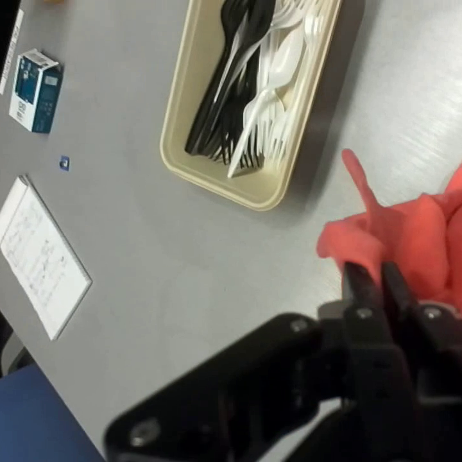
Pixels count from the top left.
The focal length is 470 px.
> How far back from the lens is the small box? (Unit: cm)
about 61.5 cm
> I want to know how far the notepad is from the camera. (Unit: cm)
about 68.1 cm
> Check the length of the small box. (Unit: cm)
about 10.3 cm
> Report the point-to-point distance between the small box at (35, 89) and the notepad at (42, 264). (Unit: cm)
about 24.3 cm
